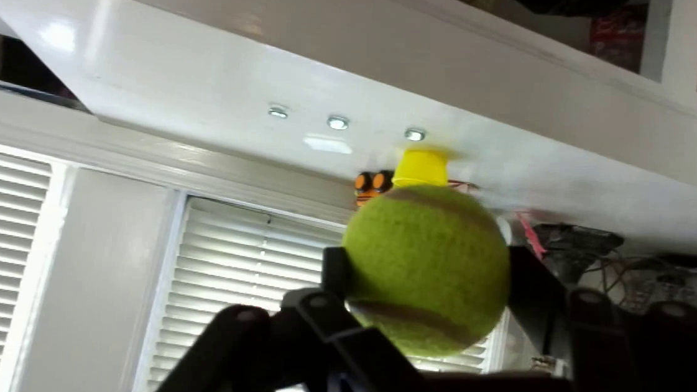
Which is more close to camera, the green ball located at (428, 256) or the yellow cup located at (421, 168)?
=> the green ball
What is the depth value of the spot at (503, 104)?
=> 36.4cm
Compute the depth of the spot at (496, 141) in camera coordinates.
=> 40.9cm
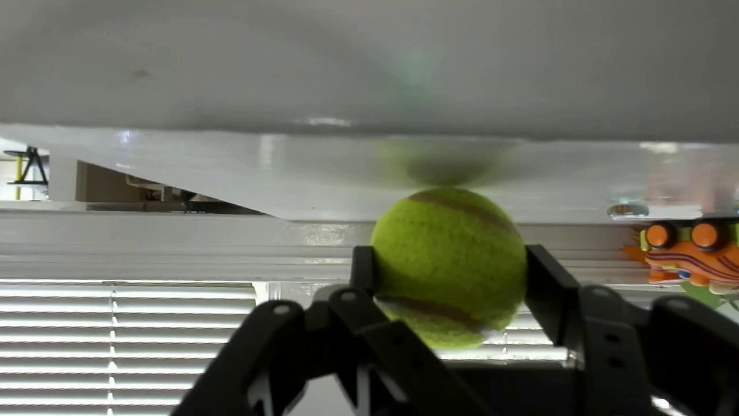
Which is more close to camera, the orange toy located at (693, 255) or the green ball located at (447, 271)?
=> the green ball
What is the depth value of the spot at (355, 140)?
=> 9.9cm
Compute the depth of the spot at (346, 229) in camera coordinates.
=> 52.5cm
